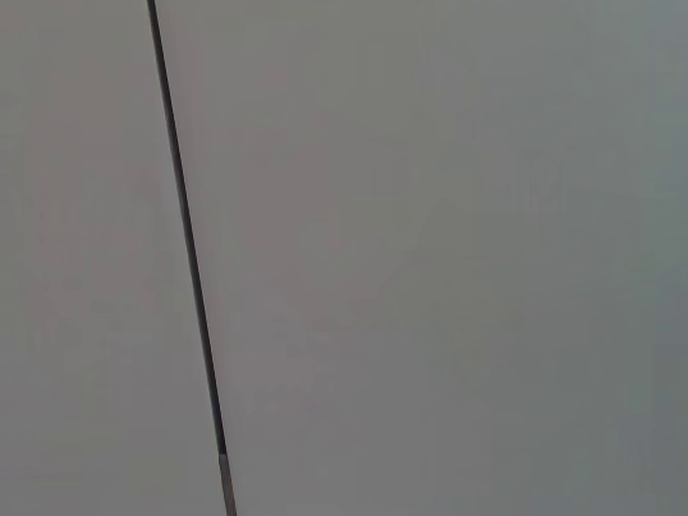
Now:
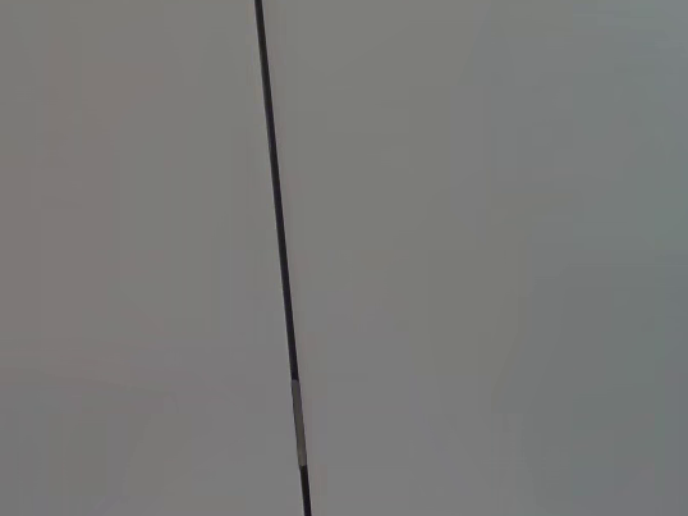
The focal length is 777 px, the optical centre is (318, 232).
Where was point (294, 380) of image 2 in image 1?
[222, 455]
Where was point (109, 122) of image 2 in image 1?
[8, 193]
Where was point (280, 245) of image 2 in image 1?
[199, 310]
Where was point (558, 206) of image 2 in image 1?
[482, 251]
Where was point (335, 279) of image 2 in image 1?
[259, 343]
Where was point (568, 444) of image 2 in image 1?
[511, 499]
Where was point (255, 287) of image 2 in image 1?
[174, 357]
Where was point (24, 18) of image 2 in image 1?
out of view
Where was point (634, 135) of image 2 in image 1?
[553, 173]
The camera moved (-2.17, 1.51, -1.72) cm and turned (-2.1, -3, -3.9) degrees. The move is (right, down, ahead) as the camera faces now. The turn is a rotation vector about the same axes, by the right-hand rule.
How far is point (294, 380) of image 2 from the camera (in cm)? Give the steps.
Match in image 1: (222, 455)
Lens distortion: small
With the camera's turn undone = (222, 455) rotated by (2.1, 3, 3.9) degrees = (250, 418)
Disparity in x = 250 - 294 = -44 px
Pixels from centre = 250 - 318 = -68 px
Depth = (focal length * move right - pixels from centre * move ahead) / disparity = (777 * (-2.17) - (-68) * (-1.72)) / (-44) = (-1686.09 - 116.96) / (-44) = -1803.05 / (-44) = 41.0 cm
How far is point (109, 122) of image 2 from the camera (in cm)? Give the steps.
Match in image 1: (8, 193)
Lens distortion: small
With the camera's turn undone = (8, 193) rotated by (2.1, 3, 3.9) degrees = (58, 146)
Disparity in x = 58 - 109 = -51 px
Pixels from centre = 58 - 318 = -260 px
Depth = (focal length * move right - pixels from centre * move ahead) / disparity = (777 * (-2.17) - (-260) * (-1.72)) / (-51) = (-1686.09 - 447.2) / (-51) = -2133.29 / (-51) = 41.8 cm
